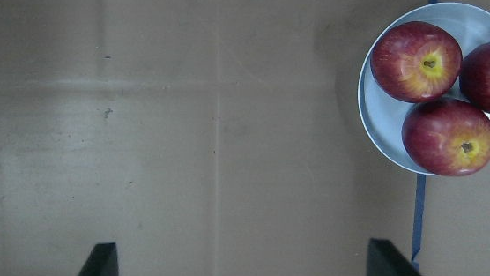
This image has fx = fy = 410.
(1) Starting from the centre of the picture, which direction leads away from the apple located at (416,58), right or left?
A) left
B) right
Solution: A)
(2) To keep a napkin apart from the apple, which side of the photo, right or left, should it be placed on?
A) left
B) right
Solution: A)
